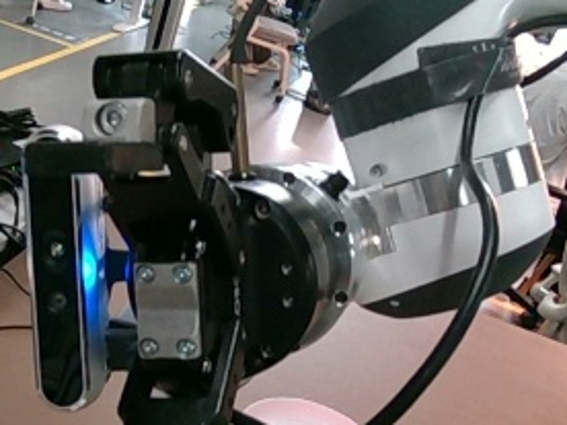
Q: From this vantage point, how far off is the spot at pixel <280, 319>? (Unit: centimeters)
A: ~32.6 cm
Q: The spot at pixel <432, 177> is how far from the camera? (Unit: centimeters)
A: ~37.0 cm
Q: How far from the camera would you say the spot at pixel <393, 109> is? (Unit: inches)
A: ~14.8 in
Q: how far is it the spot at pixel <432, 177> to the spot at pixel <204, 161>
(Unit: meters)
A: ~0.116 m
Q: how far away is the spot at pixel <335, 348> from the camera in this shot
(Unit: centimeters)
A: ~123.9 cm
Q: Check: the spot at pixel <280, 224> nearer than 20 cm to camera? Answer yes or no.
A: no
